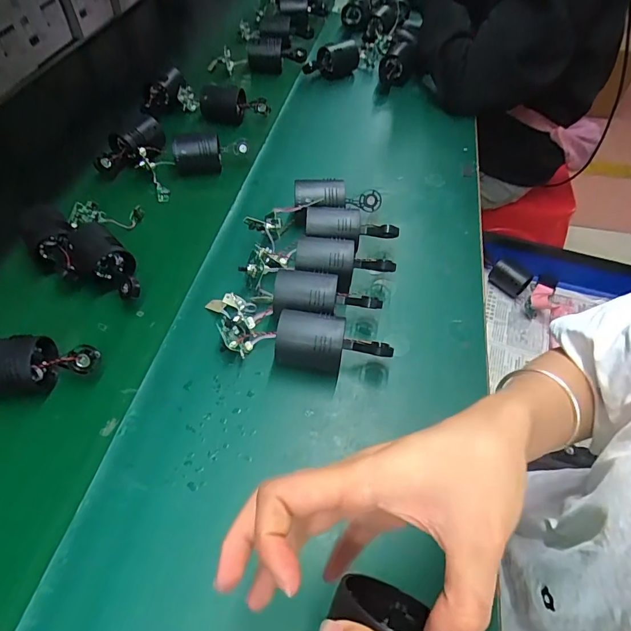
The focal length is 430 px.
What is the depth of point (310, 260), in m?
0.480
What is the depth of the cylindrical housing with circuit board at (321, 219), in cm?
53.5
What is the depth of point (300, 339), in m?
0.417
